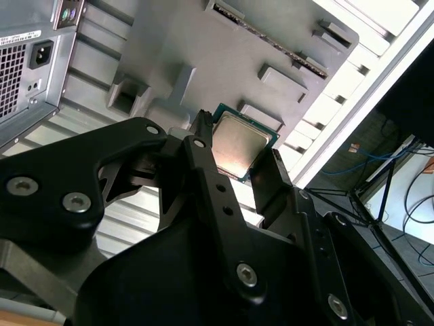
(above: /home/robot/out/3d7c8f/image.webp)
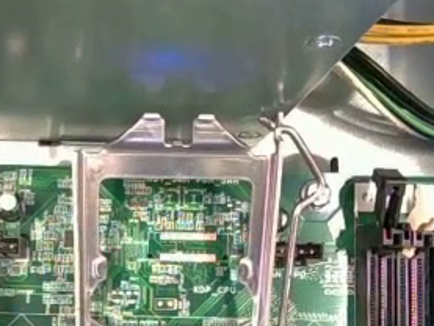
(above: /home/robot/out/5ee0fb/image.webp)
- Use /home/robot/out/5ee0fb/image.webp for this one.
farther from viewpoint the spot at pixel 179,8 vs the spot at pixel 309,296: spot at pixel 309,296
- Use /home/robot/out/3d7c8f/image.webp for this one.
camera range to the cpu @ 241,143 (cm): 14.8
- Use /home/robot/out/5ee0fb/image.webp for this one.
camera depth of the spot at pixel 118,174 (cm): 14.6
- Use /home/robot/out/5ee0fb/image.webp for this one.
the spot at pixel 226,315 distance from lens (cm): 16.5
